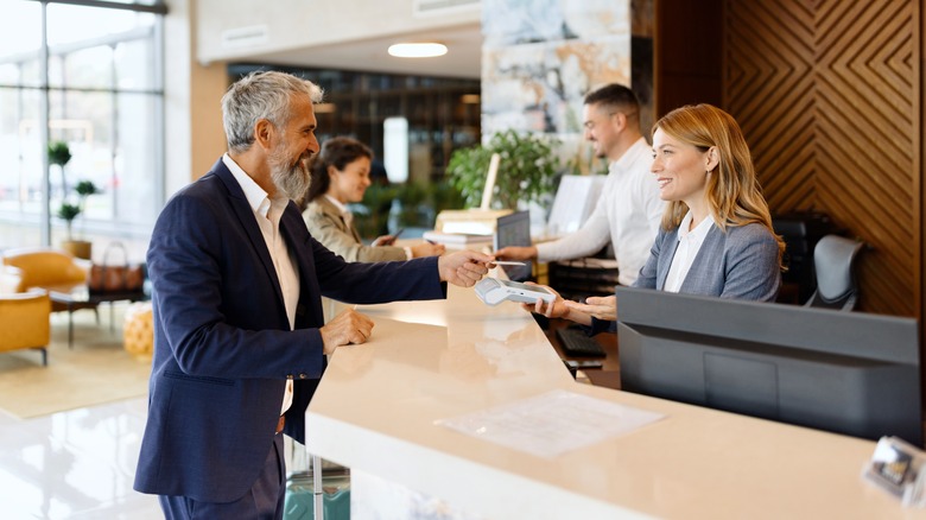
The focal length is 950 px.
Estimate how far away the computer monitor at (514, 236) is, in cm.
475.0
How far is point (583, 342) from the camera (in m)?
3.410
